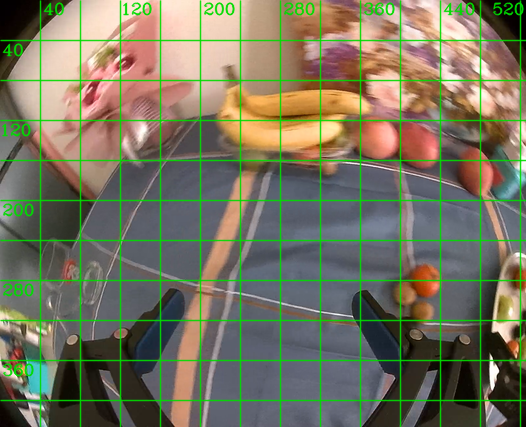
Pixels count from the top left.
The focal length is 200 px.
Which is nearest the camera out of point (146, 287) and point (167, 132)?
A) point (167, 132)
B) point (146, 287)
B)

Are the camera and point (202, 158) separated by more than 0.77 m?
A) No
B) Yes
A)

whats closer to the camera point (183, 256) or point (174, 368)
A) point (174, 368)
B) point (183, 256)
A)

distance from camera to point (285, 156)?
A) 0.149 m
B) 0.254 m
B)

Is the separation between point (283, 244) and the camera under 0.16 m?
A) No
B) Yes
A)

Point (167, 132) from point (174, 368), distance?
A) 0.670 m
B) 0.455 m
B)

